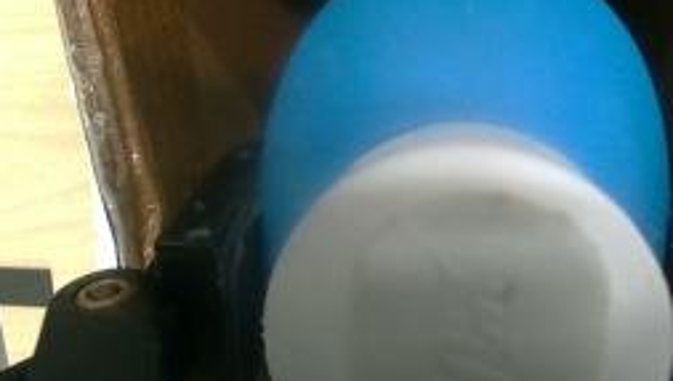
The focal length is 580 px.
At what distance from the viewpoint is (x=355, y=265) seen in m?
0.061

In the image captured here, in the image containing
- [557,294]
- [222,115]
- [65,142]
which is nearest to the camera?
[557,294]

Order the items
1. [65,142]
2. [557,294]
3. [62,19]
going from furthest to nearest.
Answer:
[65,142], [62,19], [557,294]

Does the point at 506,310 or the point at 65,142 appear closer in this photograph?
the point at 506,310

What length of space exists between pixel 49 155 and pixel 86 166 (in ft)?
0.073

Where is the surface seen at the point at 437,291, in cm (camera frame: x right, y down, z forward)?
(1.0, 1.0, 6.0)

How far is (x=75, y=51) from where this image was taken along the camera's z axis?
0.276 ft

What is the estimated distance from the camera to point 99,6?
8.5 cm

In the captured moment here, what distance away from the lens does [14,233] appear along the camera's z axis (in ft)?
1.074

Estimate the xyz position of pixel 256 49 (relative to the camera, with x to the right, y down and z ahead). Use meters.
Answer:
(-0.019, -0.034, 0.138)

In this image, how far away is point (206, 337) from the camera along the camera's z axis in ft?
0.246

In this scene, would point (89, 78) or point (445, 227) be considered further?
point (89, 78)

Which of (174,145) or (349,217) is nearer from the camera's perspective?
(349,217)

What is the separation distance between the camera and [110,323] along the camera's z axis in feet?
0.227

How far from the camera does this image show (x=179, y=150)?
87 mm

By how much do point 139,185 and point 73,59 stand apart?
0.066 feet

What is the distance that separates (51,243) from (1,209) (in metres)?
0.034

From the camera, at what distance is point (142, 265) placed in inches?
3.20

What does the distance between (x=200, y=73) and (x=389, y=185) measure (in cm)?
6.5

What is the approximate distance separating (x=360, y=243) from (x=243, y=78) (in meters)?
0.075

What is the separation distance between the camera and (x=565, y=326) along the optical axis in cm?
5.8

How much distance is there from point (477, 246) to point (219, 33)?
8.3 cm

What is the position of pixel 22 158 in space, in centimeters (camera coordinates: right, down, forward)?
(-16.3, -1.7, 31.5)
